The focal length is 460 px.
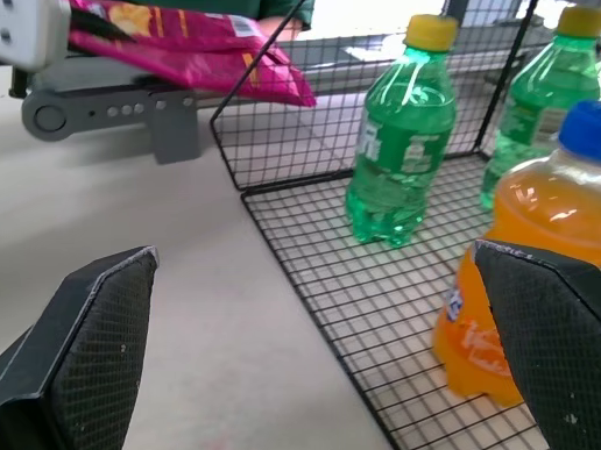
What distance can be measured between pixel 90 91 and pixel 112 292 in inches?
13.42

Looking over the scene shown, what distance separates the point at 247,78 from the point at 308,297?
0.676ft

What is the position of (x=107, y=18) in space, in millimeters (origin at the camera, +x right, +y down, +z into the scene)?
(-166, -178, 386)

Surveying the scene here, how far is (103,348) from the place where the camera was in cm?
6.9

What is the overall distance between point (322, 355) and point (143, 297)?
19.9 centimetres

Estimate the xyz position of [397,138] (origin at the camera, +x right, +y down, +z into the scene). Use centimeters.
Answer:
(6.4, -5.7, 30.8)

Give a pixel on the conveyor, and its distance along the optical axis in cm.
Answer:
[127, 95], 37.3 cm

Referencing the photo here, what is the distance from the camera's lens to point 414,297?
0.32 metres

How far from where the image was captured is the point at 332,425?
0.24m

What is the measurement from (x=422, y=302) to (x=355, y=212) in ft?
0.27

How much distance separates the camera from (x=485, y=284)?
0.341ft

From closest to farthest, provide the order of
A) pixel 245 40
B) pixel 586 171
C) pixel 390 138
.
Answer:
pixel 586 171 → pixel 390 138 → pixel 245 40

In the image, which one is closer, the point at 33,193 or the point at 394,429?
the point at 394,429

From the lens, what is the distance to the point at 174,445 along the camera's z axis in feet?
0.71

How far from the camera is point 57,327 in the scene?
0.06 meters

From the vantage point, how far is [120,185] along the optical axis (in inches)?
15.24

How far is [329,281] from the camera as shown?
32.5 centimetres

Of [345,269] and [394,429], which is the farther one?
[345,269]
